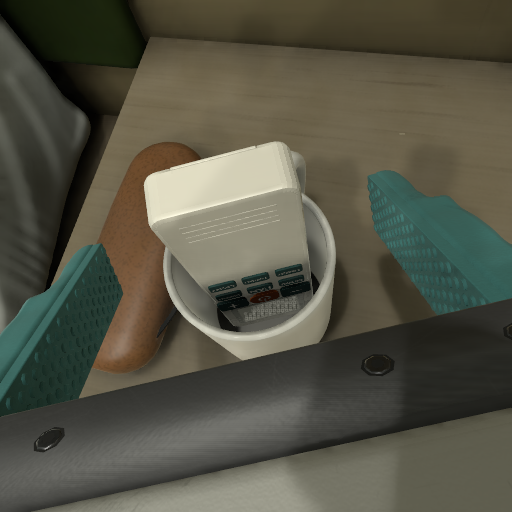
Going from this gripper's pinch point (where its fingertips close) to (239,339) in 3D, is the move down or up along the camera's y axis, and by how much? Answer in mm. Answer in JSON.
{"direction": "down", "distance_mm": 43}

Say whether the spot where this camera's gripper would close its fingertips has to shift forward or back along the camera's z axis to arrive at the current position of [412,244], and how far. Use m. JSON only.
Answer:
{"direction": "back", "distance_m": 0.051}

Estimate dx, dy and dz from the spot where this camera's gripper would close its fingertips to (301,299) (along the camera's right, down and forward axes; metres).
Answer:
(0.032, 0.032, 0.078)

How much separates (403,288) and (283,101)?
170 millimetres

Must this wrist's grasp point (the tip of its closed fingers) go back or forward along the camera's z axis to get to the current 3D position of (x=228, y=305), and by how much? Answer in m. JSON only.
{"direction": "forward", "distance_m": 0.059}

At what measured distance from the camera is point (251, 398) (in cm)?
6.8

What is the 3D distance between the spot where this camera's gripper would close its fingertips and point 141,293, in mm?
114

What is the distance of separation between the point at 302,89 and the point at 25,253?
27.2cm

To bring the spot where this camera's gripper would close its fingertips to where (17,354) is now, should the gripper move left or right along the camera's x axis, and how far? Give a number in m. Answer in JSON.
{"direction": "left", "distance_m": 0.054}

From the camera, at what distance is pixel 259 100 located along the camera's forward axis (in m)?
0.364

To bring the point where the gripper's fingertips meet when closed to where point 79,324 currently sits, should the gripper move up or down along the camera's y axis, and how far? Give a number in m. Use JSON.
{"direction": "down", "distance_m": 0.029}

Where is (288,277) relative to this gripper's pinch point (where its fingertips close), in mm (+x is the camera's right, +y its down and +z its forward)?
(22, 18, 41)

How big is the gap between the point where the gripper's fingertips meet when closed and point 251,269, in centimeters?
2.5

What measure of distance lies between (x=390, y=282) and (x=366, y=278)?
0.049ft

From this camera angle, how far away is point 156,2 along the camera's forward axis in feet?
1.217

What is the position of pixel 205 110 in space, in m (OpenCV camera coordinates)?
(-0.040, -0.114, 0.368)

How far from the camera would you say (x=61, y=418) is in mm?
75

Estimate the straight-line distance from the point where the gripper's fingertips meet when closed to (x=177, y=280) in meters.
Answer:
0.053

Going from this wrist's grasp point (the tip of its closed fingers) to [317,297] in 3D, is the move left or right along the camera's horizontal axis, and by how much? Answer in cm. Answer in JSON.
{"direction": "right", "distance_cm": 3.3}

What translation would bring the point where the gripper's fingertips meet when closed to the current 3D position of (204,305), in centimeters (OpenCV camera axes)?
(-2.3, 3.6, 8.3)
